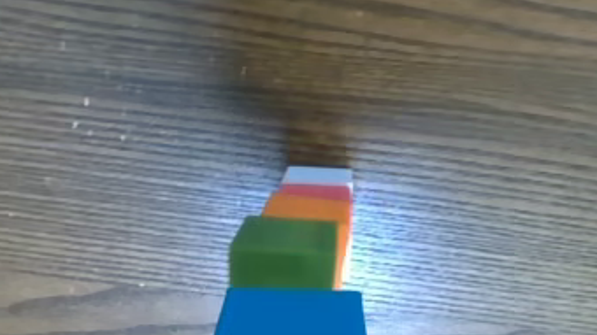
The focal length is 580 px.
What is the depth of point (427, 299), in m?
0.25
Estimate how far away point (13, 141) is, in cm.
23.9
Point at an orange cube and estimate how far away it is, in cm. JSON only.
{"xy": [287, 206], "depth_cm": 17.1}
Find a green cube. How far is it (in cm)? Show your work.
Position in the image: (283, 249)
Edge pixels: (230, 251), (336, 253)
Span in the image = √((336 - 230)² + (253 - 251)²) = 106 px
Actual span ≈ 2.6 cm
Distance from the camera = focal length × actual span / span in the image = 580 × 2.6 / 106 = 14.2 cm
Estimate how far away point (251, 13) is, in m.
0.22
